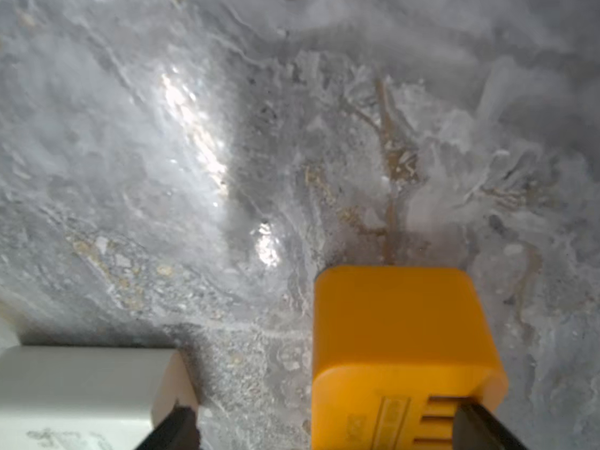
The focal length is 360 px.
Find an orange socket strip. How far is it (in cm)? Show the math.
Pixel: (403, 344)
Edges: (313, 369), (503, 369)
Apparent size = 503 - 313 = 190 px
Physical size ≈ 4.3 cm
Distance from the camera = focal length · physical size / apparent size = 360 · 4.3 / 190 = 8.1 cm
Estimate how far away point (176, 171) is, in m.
0.089
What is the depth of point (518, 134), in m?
0.083
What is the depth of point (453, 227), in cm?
9.9
